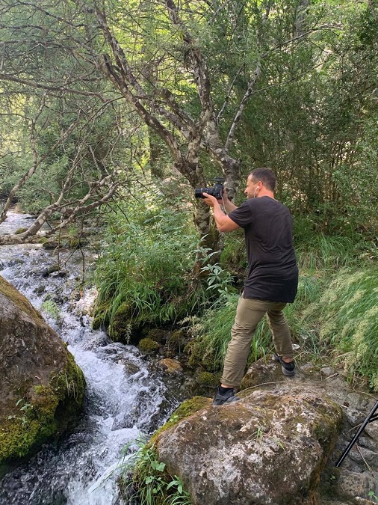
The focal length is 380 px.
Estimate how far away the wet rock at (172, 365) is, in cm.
448.8
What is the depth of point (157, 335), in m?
5.04
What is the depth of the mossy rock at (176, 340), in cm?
486.3
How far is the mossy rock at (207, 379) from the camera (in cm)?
413.7
